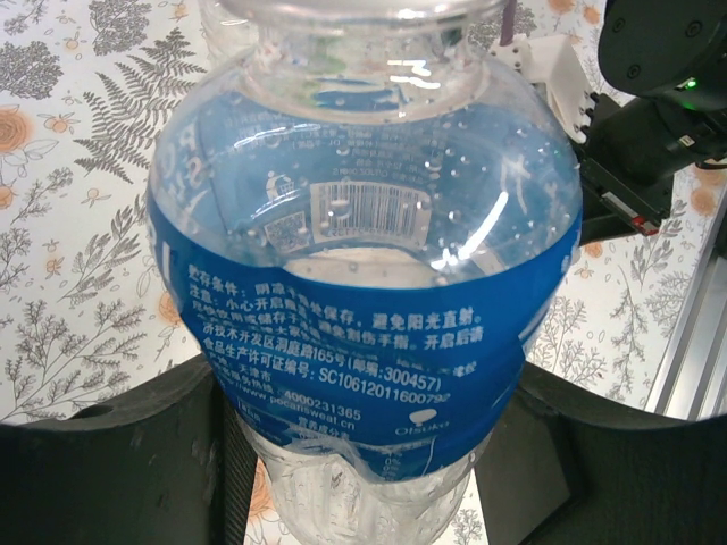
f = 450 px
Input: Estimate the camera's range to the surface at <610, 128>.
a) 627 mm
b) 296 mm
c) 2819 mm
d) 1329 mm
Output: b
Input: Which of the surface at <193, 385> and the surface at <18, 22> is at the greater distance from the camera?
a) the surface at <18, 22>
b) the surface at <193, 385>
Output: a
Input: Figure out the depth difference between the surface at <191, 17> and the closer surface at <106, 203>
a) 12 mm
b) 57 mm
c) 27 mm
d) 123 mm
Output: b
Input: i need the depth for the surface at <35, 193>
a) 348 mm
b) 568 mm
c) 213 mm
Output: a
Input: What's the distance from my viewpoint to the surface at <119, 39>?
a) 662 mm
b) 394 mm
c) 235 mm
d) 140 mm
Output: b
